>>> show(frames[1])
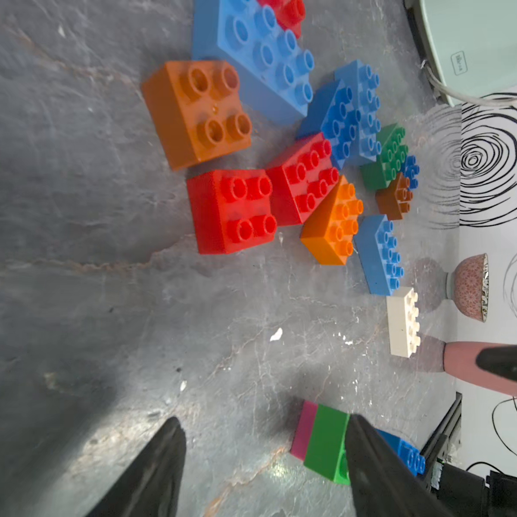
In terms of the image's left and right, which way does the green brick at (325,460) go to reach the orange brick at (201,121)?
Left.

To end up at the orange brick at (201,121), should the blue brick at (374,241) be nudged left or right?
Left.

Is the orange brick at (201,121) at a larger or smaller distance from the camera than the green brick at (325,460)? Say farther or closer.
Closer.

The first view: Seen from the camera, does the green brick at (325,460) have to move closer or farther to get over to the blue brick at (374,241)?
Farther.

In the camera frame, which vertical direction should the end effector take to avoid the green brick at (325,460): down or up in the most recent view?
Up.

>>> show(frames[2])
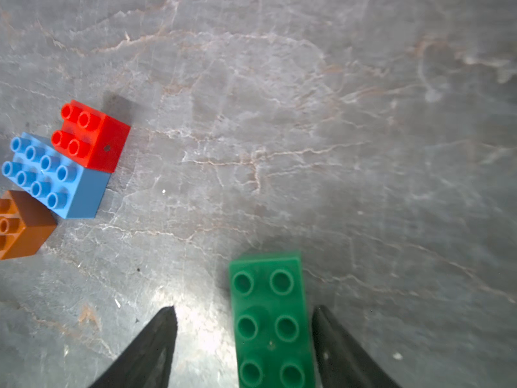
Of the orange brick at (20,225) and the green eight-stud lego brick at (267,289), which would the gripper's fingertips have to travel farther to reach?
The orange brick.

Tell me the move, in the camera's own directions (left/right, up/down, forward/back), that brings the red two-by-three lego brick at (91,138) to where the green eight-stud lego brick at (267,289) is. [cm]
Right: 10.0 centimeters, down: 6.6 centimeters and back: 4.5 centimeters.

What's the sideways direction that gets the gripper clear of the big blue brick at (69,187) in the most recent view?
Right.

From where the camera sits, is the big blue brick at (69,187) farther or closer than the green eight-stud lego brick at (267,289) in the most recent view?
Farther.

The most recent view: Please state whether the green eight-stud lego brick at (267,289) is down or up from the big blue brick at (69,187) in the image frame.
Down.

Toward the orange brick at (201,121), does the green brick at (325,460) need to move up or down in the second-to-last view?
Up.

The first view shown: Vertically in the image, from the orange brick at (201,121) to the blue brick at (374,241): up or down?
Down.

